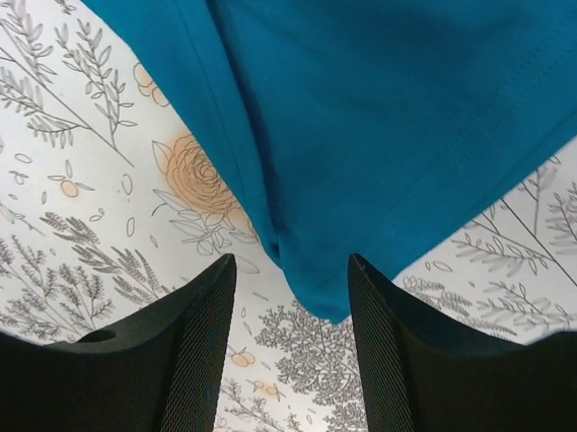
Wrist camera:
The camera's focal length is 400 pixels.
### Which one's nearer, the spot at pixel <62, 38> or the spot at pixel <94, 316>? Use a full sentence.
From the camera's viewpoint, the closer of the spot at pixel <62, 38> and the spot at pixel <94, 316> is the spot at pixel <62, 38>.

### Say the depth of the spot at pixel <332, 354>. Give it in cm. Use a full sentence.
The camera is separated from the spot at pixel <332, 354> by 22.0 cm.

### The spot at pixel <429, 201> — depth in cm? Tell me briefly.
The depth of the spot at pixel <429, 201> is 15.9 cm.

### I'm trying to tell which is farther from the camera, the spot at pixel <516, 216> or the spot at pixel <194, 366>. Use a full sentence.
Given the spot at pixel <516, 216> and the spot at pixel <194, 366>, the farther one from the lens is the spot at pixel <516, 216>.

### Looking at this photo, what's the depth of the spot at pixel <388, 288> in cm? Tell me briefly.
The depth of the spot at pixel <388, 288> is 10.6 cm.

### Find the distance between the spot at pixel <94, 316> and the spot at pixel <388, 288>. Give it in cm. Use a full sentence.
As the crow flies, the spot at pixel <94, 316> to the spot at pixel <388, 288> is 20.7 cm.

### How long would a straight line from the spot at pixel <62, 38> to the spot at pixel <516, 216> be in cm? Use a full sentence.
The estimated distance from the spot at pixel <516, 216> to the spot at pixel <62, 38> is 19.6 cm.

